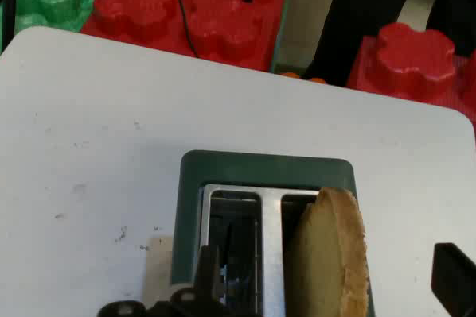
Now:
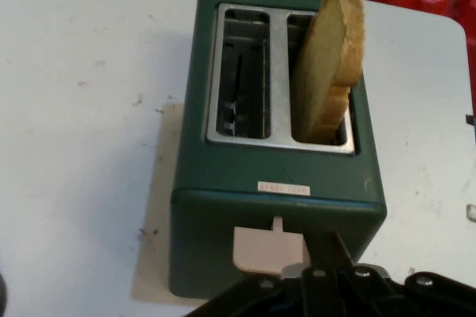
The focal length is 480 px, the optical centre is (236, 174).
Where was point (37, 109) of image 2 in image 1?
[10, 252]
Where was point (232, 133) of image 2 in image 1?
[222, 310]
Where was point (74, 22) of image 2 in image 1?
[54, 136]
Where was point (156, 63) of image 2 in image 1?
[142, 185]
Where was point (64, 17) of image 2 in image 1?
[43, 130]
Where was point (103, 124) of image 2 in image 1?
[83, 268]
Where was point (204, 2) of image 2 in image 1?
[188, 180]
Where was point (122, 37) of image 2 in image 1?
[106, 153]
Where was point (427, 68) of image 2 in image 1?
[434, 178]
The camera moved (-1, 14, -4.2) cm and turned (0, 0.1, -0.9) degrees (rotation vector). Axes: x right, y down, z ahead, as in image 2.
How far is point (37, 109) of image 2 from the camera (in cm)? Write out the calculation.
Match in image 1: (10, 252)
Lens distortion: small
Without the rotation = (10, 252) rotated by (0, -0.1, 0.9) degrees = (8, 248)
Parallax in y = 248 - 109 = 139 px
Pixels from centre = 248 - 174 = 74 px
Depth = (focal length * move down - pixels from centre * move ahead) / parallax = (480 * 14 - 74 * (-4.2)) / 139 = (6720 - (-310.8)) / 139 = 7030.8 / 139 = 50.6 cm
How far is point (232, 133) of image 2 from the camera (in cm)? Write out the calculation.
Match in image 1: (222, 310)
Lens distortion: small
Without the rotation = (222, 310) rotated by (0, -0.1, 0.9) degrees = (219, 310)
Parallax in y = 310 - 133 = 177 px
Pixels from centre = 310 - 174 = 136 px
Depth = (focal length * move down - pixels from centre * move ahead) / parallax = (480 * 14 - 136 * (-4.2)) / 177 = (6720 - (-571.2)) / 177 = 7291.2 / 177 = 41.2 cm
